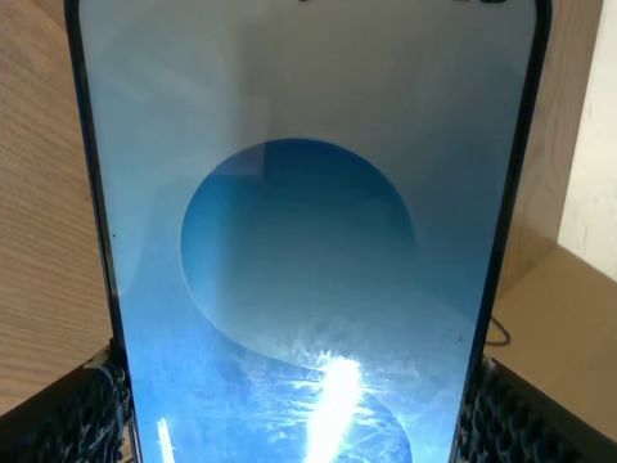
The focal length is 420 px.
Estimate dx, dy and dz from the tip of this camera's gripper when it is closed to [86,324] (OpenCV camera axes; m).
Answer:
(-0.133, 0.023, 0.156)

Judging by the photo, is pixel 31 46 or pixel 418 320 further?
pixel 31 46

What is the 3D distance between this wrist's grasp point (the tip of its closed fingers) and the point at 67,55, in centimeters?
15.2

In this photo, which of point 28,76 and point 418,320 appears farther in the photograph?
point 28,76

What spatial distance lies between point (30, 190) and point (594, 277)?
0.942 m

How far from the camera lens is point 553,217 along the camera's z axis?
0.740 meters

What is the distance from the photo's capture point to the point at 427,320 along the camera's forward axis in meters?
0.085

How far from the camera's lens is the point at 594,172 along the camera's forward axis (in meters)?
0.592

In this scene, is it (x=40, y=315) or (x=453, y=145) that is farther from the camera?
(x=40, y=315)

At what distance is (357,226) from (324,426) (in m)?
0.048

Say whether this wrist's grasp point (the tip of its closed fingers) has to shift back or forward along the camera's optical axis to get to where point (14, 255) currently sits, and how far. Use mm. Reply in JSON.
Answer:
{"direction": "forward", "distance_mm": 101}

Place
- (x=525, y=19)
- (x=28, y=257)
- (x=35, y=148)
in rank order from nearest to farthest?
(x=525, y=19) → (x=35, y=148) → (x=28, y=257)

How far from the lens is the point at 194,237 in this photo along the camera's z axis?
7.9 centimetres

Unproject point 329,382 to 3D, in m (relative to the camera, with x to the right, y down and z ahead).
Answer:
(0.005, 0.033, 0.091)

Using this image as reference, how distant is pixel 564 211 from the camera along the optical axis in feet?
2.473

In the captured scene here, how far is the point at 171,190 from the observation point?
76 millimetres

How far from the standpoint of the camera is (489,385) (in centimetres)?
8.9

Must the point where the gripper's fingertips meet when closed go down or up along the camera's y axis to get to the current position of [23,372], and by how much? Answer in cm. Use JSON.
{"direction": "down", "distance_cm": 5.1}

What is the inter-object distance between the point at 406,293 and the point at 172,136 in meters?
0.053

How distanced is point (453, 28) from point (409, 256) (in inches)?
1.57

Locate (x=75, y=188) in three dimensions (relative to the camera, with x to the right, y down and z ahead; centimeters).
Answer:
(-11.0, -2.0, 19.3)

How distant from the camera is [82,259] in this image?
22.0 cm

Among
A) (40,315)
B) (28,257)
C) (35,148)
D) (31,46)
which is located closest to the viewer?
(31,46)

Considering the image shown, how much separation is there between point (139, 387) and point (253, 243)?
4.3 cm

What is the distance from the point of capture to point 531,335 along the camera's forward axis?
81.9 cm

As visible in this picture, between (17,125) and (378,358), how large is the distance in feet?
0.544

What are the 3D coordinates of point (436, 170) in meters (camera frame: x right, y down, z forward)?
(0.023, -0.011, 0.075)
